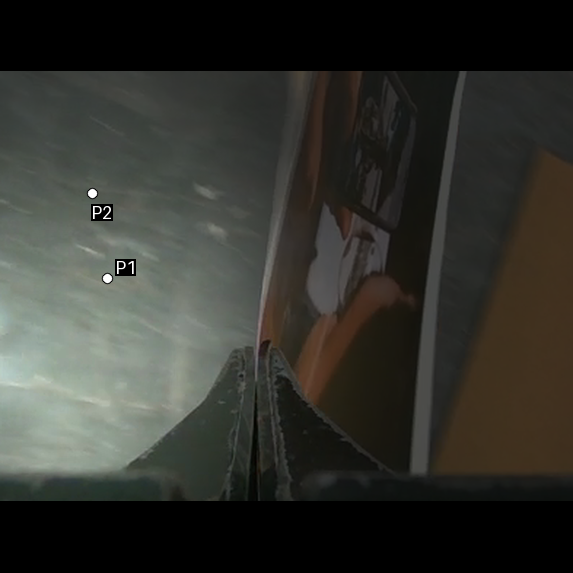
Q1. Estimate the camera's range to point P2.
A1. 361 mm

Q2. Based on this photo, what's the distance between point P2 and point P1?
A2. 50 mm

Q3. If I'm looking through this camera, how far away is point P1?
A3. 355 mm

